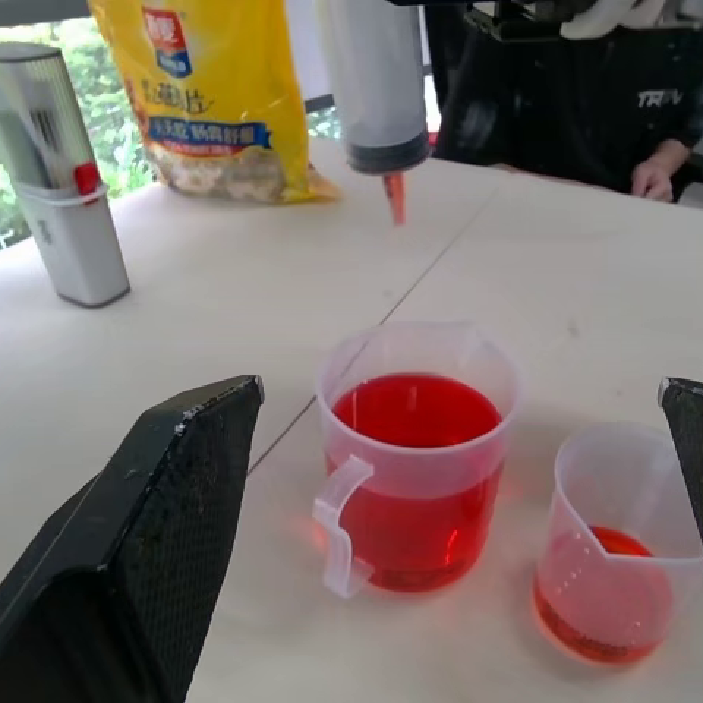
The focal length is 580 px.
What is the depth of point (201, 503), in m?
0.07
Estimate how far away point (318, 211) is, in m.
0.63
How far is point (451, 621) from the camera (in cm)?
27.7
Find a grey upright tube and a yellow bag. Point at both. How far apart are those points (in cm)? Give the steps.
Grey upright tube: pixel (53, 175), depth: about 40.6 cm
Yellow bag: pixel (208, 93), depth: about 54.6 cm
Difference in the image plane: about 13.8 cm
Depth difference = 54.6 - 40.6 = 14.0 cm
Distance = sqrt(difference in the image plane^2 + depth difference^2) = sqrt(13.8^2 + 14.0^2) = 19.7 cm
